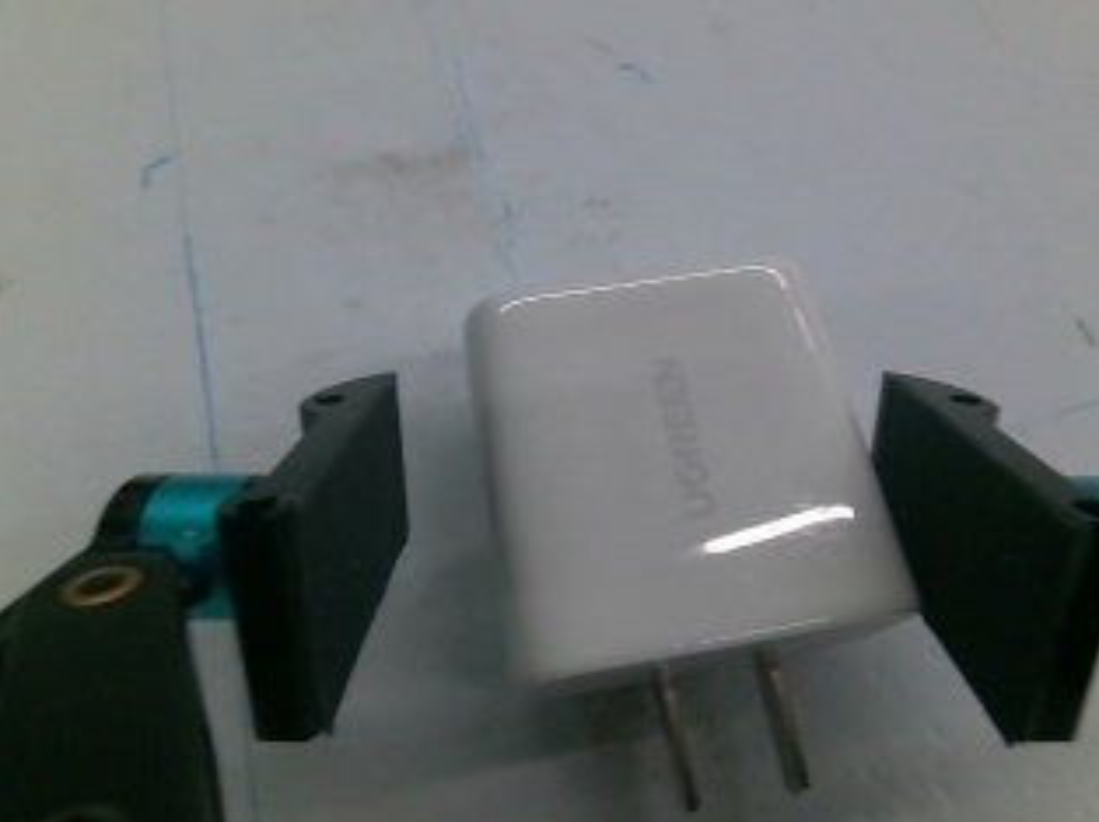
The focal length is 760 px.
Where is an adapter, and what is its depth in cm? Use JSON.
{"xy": [691, 519], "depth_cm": 8.4}
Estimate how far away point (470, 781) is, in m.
0.099
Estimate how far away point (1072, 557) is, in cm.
6.4
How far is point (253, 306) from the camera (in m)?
0.128
